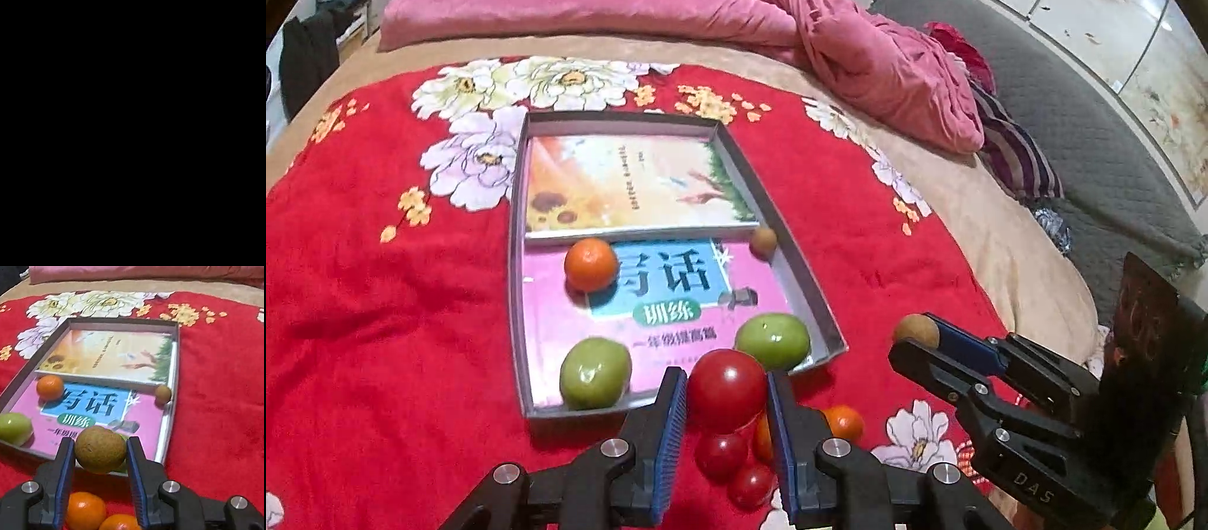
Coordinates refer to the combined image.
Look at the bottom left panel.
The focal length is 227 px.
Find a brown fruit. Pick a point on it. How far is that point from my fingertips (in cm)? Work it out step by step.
Where the fingertips would meet: pixel (104, 447), depth: about 12.9 cm
Brown fruit: pixel (101, 449), depth: about 10.9 cm
Ahead = object depth - fingertip depth = 10.9 - 12.9 = -2.0 cm
Right of the fingertips: about -0.2 cm
Down from the fingertips: about -0.5 cm
Straight-line distance = sqrt(ahead^2 + right^2 + down^2) = sqrt((-2.0)^2 + (-0.2)^2 + (-0.5)^2) = 2.1 cm
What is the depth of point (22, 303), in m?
0.618
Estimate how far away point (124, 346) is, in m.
0.384
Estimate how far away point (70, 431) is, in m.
0.274
